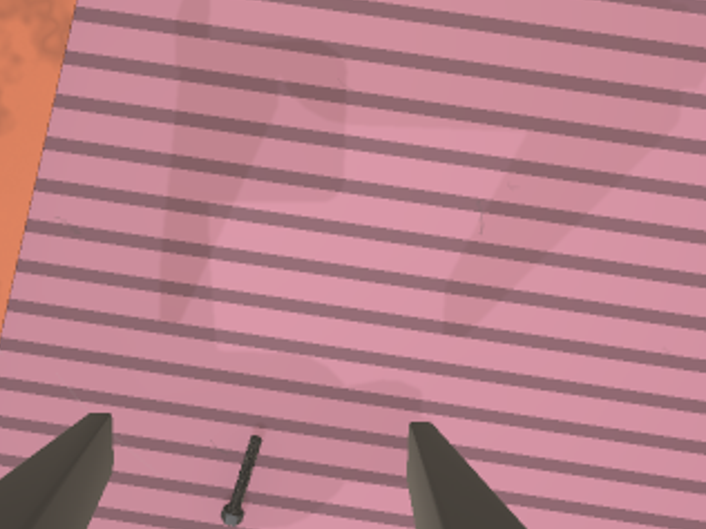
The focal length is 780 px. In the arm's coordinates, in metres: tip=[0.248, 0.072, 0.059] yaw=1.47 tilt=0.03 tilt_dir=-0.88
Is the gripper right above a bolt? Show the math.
Bolt: at (233, 507)
Going straight down, the gripper lands at: (270, 388)
Offset right in the picture ≈ -0.008 m
Offset up in the picture ≈ -0.029 m
Picture right, in the arm's axes = (cos(yaw), sin(yaw)) = (cos(1.47), sin(1.47)) = (0.101, 0.995)
Picture up, in the arm's axes = (-sin(yaw), cos(yaw)) = (-0.995, 0.101)
Move = offset right · picture right + offset up · picture up = -0.008 · (0.101, 0.995) + (-0.029) · (-0.995, 0.101) = (0.028, -0.011) m
New position = tip + move = (0.248, 0.072) + (0.028, -0.011) = (0.276, 0.061) m
Distance to move = √(0.028² + (-0.011)²) = 0.030 m
Lined up (within 0.02 m)? 0.030 ≥ 0.02, so no
